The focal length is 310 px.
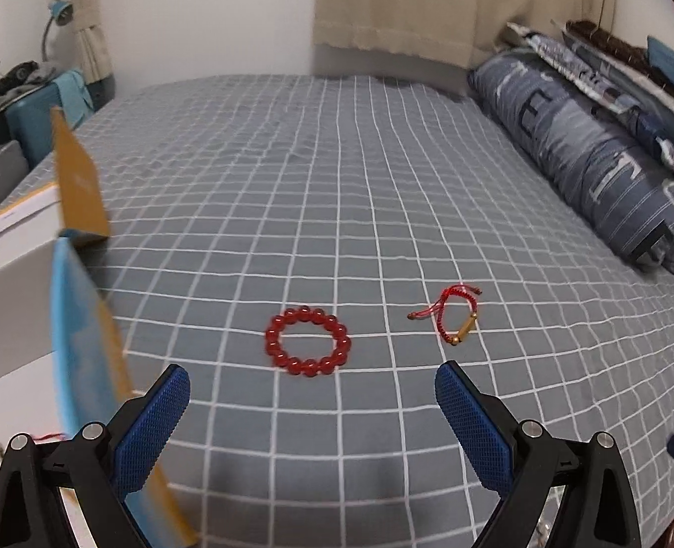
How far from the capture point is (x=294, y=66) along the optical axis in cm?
91.3

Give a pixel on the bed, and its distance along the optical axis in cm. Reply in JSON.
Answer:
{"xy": [364, 182], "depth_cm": 51.1}

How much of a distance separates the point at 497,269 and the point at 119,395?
433mm

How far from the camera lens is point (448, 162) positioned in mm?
626

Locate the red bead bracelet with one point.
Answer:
[307, 341]

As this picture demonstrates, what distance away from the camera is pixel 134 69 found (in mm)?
815

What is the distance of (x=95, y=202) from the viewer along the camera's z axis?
0.299 metres

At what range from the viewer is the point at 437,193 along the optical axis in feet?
1.683

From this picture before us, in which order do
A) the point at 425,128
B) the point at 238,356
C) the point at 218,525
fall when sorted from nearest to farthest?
the point at 218,525 < the point at 238,356 < the point at 425,128

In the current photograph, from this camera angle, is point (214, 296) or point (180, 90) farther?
point (180, 90)

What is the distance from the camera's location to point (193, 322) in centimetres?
26.7

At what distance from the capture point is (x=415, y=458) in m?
0.200

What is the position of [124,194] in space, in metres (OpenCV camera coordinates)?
(-0.381, -0.150, 0.444)

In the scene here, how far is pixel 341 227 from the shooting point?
0.403 metres

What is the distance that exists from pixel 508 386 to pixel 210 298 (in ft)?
1.019

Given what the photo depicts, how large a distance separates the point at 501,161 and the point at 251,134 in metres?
0.636

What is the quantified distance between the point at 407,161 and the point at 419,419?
523 millimetres

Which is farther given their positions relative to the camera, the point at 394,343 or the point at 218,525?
the point at 394,343

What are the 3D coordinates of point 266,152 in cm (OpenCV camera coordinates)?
(-13.9, -24.5, 57.0)
